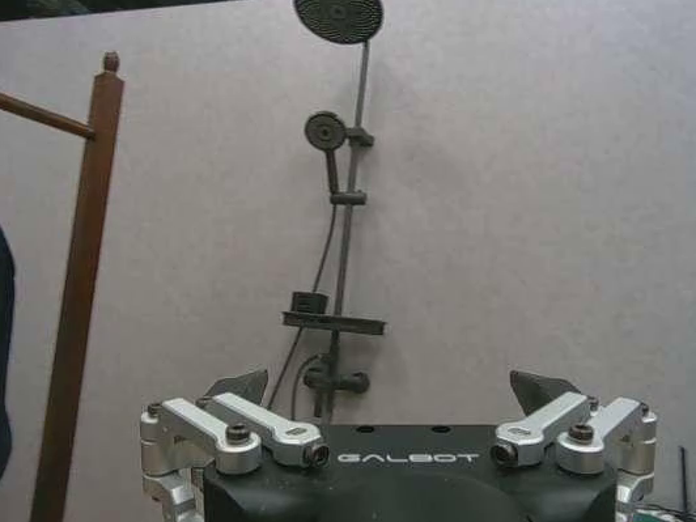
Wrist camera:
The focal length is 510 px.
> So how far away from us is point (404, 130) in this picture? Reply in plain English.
It's roughly 1.52 m from the lens.
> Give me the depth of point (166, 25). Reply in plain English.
Roughly 1.84 m.
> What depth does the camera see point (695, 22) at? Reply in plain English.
About 1.31 m from the camera.
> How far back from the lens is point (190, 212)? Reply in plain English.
The camera is 1.70 m from point (190, 212).
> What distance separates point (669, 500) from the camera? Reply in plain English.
That's 1.18 m.
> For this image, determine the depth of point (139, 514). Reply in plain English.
Around 1.60 m.
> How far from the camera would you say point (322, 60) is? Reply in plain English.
1.63 m or so.
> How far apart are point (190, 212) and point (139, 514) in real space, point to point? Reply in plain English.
I get 0.96 m.
